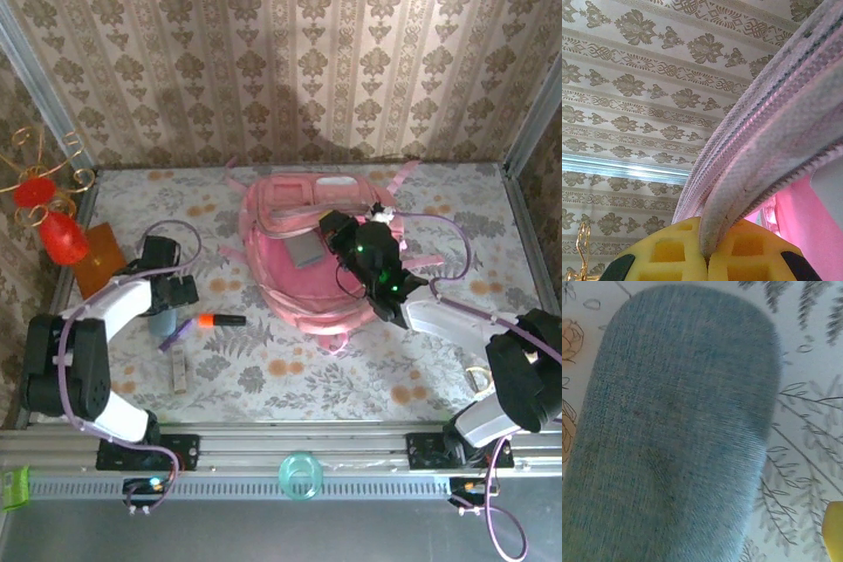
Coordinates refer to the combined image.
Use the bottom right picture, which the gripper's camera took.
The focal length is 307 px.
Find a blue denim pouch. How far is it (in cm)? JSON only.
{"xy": [669, 417], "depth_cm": 9.0}
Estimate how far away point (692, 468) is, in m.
0.088
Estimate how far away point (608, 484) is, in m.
0.092
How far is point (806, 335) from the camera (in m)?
0.119
